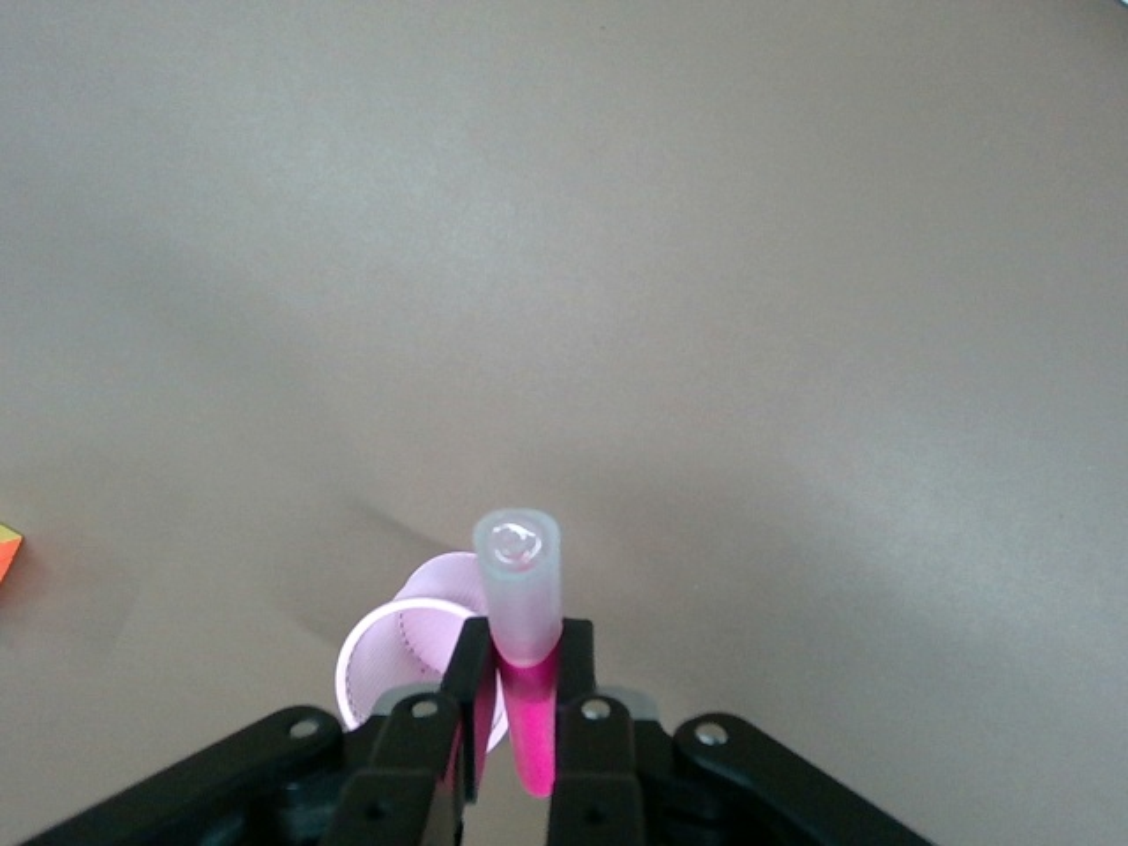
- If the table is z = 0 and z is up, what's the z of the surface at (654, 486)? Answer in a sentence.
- Its height is 0.000m.
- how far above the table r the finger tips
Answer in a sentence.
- The drop is 0.256m.
